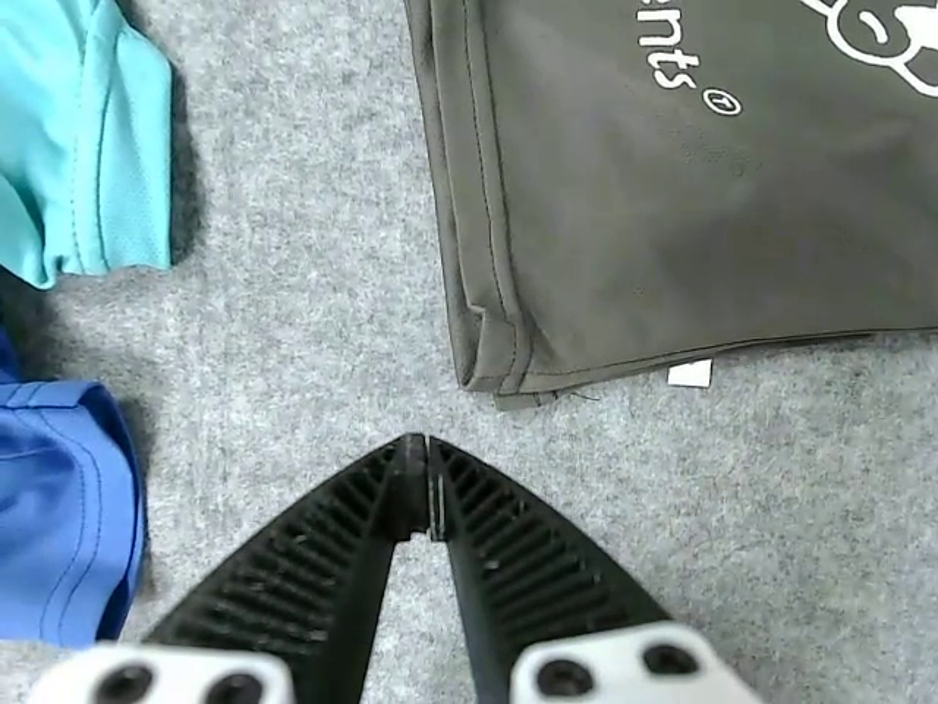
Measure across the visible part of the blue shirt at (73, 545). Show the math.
Physical size ≈ 8.2 cm
Opposite edges: (73, 382), (73, 646)
Size in the image = 646 - 382 = 264 px
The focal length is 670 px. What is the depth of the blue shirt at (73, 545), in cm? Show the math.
Distance from the camera = focal length · physical size / size in the image = 670 · 8.2 / 264 = 20.8 cm
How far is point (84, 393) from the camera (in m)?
0.20
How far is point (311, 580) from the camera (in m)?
0.09
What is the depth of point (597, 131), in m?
0.21
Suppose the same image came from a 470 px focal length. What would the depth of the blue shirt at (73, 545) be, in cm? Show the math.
Distance from the camera = focal length · physical size / size in the image = 470 · 8.2 / 264 = 14.6 cm
